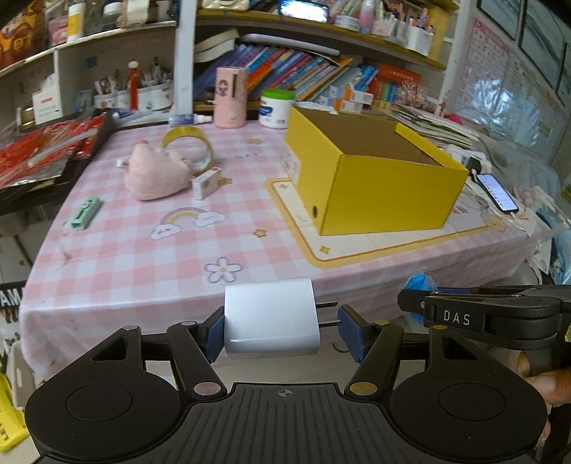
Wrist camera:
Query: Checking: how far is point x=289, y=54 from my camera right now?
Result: 700 mm.
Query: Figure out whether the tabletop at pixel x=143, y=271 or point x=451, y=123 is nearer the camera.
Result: The tabletop at pixel x=143, y=271.
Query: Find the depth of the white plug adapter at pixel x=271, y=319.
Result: 131 mm.
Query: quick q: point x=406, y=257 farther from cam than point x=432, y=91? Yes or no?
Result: No.
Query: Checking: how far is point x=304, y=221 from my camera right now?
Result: 383 mm.
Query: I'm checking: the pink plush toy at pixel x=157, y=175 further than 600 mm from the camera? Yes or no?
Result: No.
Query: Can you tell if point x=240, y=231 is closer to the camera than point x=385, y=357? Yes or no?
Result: No.
